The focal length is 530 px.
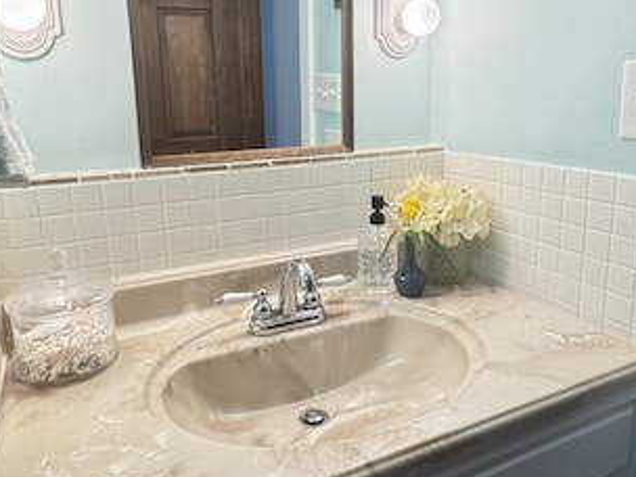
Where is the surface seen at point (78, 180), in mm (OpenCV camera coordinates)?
(-427, -105, 950)

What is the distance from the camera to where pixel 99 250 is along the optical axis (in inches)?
39.0

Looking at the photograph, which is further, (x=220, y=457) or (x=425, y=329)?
(x=425, y=329)

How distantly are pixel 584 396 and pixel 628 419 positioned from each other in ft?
0.55

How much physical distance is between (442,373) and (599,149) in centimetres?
48

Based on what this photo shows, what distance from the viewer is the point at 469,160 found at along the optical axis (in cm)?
118

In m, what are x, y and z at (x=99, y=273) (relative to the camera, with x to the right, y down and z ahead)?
(-0.41, 0.06, 1.00)

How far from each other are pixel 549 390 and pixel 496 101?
593 mm

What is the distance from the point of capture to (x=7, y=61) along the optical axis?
0.88 metres

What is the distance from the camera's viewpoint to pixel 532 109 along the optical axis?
1014mm

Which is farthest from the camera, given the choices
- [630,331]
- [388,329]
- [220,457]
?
[388,329]

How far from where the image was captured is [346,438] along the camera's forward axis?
70 centimetres

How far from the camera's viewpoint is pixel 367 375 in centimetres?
106

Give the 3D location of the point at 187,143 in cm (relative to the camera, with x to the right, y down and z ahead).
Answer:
(-26, -19, 104)

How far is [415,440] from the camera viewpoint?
0.67 metres

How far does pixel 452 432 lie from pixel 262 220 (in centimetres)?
58

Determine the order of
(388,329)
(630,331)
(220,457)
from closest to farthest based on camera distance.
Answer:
(220,457)
(630,331)
(388,329)

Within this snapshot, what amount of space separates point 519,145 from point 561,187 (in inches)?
5.1

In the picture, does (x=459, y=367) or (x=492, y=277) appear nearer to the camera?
(x=459, y=367)

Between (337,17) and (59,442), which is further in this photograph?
(337,17)

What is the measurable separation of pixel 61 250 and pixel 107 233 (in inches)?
3.3

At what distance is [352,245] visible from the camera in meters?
1.19

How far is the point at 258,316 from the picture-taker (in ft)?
3.27
